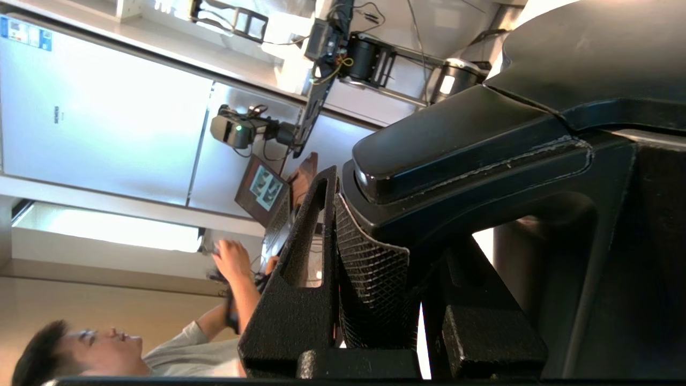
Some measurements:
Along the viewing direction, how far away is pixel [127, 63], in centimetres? 127.7 cm.
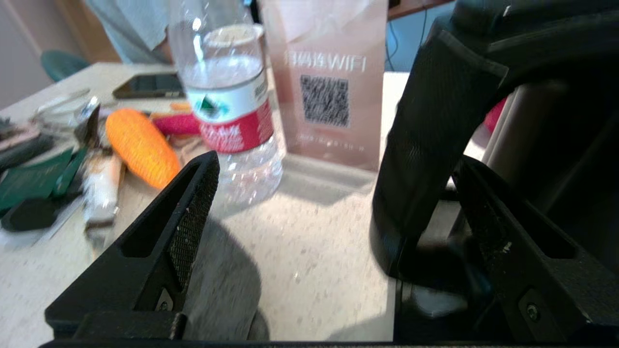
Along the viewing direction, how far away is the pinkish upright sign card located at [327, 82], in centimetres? 26.4 cm.
